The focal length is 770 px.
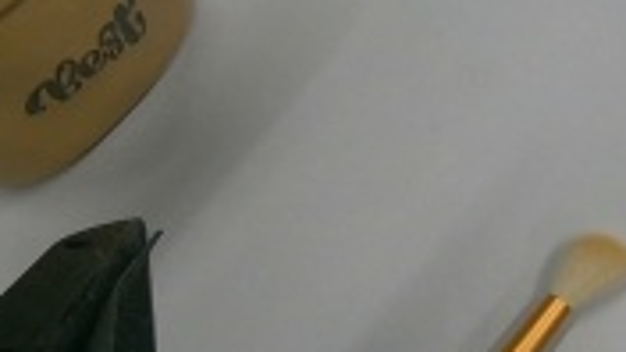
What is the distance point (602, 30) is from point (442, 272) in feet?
0.246

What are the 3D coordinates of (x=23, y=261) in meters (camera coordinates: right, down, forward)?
(-0.071, 0.021, 0.189)

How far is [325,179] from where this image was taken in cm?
18.9

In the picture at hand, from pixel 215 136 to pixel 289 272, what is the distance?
0.040 metres

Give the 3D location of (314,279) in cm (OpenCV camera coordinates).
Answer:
(0.0, 2.5, 18.1)

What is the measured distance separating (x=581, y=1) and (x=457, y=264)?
0.251 feet

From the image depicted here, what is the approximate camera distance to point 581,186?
7.20 inches

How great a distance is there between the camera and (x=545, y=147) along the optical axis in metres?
0.187

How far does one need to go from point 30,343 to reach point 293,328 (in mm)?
112

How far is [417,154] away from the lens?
0.189 metres

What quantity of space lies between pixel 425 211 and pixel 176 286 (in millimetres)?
62

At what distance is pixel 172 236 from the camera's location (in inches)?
7.40

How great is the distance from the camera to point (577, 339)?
0.562ft

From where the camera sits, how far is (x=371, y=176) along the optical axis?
0.619ft

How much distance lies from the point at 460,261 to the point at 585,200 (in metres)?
0.033

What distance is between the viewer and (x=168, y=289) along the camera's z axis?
7.24 inches

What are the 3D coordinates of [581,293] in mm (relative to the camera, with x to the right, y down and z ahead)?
(60, 26, 169)

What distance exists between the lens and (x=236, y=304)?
18.1cm
